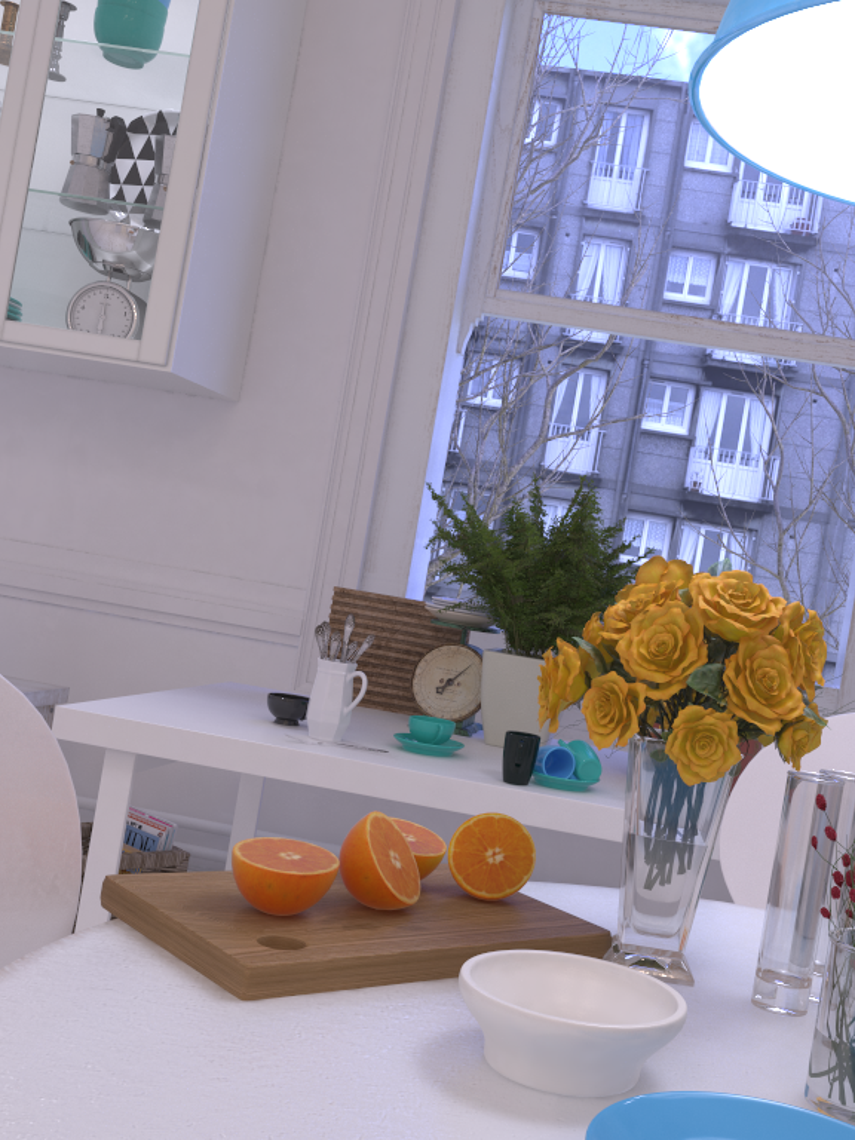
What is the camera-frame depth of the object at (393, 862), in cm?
108.5
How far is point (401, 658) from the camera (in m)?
2.71
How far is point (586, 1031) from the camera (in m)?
0.81
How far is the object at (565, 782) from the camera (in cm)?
208.7
